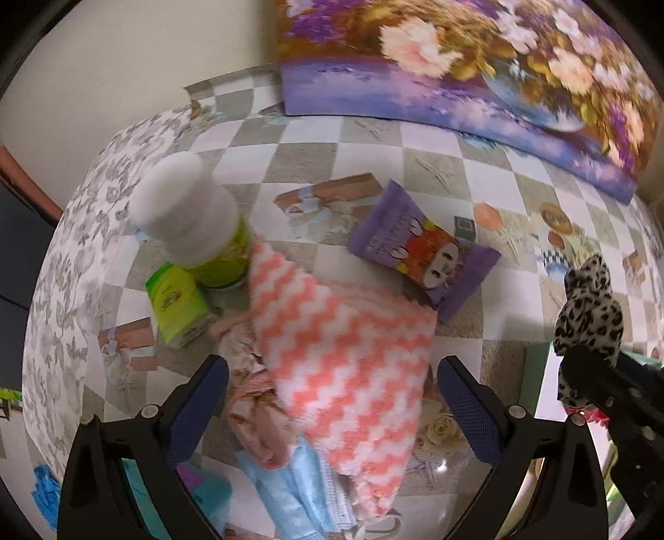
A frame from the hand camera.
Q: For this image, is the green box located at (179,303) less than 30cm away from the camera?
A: yep
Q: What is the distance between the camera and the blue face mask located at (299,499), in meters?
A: 0.119m
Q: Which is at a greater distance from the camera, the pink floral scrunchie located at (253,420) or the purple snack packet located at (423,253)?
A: the purple snack packet
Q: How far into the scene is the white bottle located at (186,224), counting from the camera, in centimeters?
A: 11.1cm
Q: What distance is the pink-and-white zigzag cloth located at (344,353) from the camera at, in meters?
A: 0.129m
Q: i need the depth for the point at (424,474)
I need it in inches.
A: 5.2in
